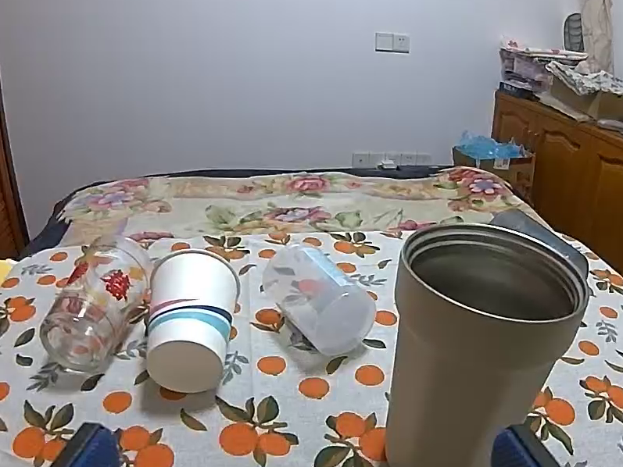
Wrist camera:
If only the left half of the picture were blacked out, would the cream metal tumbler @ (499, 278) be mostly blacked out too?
no
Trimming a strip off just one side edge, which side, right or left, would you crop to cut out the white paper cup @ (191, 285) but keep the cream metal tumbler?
left
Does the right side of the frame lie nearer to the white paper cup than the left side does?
no
